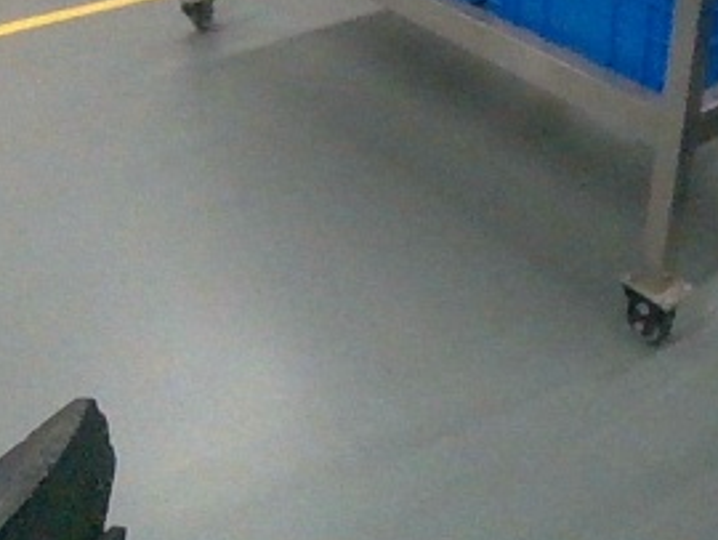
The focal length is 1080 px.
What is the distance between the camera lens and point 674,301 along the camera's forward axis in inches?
60.12

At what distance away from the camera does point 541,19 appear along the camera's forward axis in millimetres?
1588

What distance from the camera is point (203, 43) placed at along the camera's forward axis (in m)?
2.53

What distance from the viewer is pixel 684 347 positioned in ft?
5.21

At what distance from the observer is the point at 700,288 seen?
1700 millimetres

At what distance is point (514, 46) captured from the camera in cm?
160.1

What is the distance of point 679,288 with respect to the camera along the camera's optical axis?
1.53m

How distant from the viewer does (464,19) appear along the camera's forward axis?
1683 mm

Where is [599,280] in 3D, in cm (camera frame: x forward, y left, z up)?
(172.7, -39.0, -1.8)

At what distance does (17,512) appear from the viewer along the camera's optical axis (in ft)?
0.29
